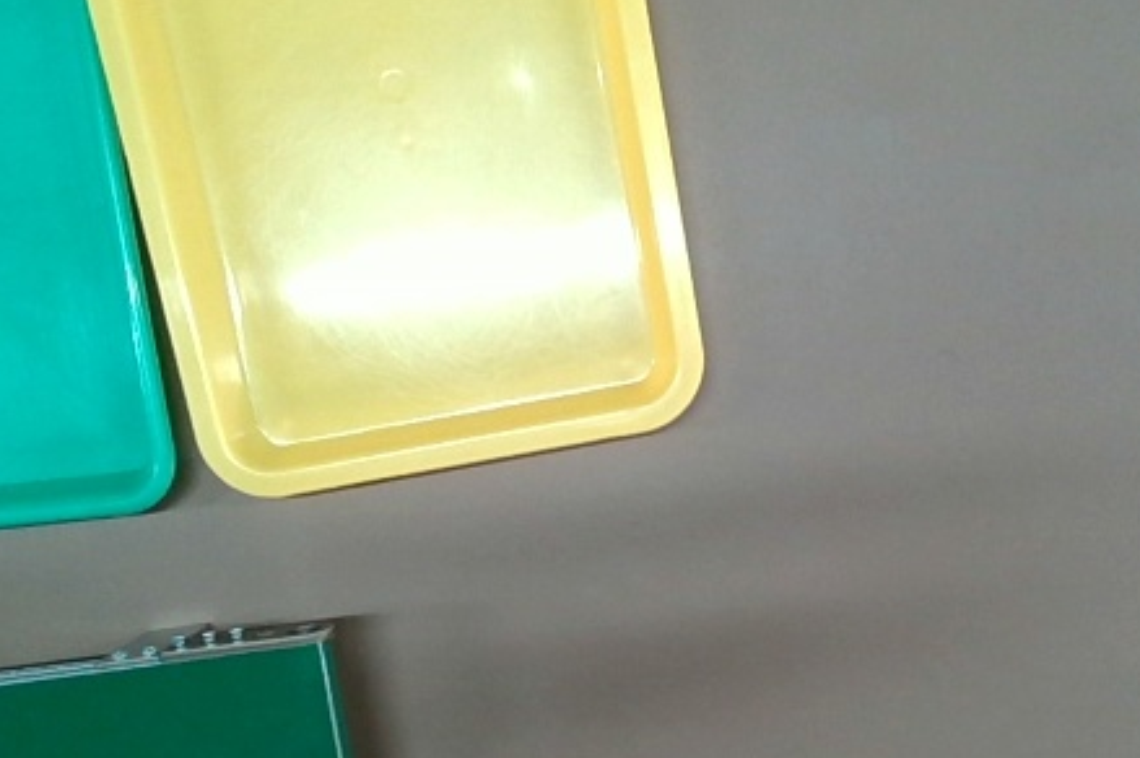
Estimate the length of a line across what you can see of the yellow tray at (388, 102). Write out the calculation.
Actual size ≈ 26.5 cm
Edge pixels: (139, 202), (664, 114)
Size in pixels = √((664 − 139)² + (202 − 114)²) = 532 px
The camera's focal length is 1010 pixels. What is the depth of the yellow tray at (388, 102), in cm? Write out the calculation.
Depth = focal length × actual size ÷ size in pixels = 1010 × 26.5 ÷ 532 = 50.3 cm
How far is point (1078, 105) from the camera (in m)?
0.529
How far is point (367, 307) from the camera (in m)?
0.533
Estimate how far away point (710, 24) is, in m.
0.516
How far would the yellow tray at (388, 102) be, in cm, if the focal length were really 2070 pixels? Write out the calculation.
Depth = focal length × actual size ÷ size in pixels = 2070 × 26.5 ÷ 532 = 103.1 cm
